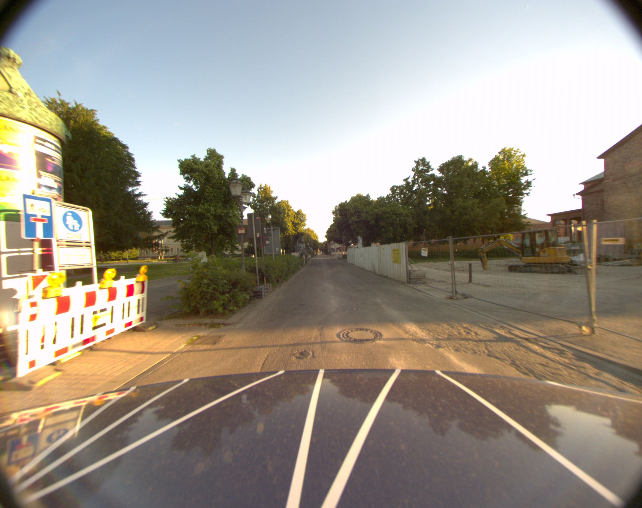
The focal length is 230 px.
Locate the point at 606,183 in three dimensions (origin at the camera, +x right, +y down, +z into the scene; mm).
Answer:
(46047, -11769, 36486)

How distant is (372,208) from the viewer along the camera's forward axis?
30.3 m

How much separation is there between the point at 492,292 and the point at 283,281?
9.75m

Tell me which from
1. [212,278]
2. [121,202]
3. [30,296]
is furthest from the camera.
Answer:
[121,202]

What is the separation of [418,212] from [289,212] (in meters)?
53.6

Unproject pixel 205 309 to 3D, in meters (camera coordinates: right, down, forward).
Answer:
(-2.95, 1.35, 5.72)

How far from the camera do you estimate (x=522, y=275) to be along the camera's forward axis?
12.7 m

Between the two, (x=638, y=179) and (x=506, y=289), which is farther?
(x=638, y=179)

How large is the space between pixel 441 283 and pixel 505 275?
620cm

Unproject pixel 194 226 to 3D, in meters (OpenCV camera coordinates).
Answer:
(-12.70, -2.93, 22.38)

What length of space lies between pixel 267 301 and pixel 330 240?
49.2 meters

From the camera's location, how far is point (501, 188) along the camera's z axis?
47.1 meters

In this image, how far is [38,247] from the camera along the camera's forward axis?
11.0 ft

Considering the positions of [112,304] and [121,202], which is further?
[121,202]

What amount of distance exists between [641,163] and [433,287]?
4945 centimetres

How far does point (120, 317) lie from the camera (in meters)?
6.07

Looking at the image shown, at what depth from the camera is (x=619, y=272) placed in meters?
12.9

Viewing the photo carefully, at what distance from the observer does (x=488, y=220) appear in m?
30.0

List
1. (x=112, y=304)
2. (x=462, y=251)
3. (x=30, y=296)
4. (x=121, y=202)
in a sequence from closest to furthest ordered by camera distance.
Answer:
(x=30, y=296)
(x=112, y=304)
(x=121, y=202)
(x=462, y=251)

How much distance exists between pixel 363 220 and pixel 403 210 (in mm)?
5114

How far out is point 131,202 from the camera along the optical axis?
64.9ft

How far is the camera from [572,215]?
170 ft
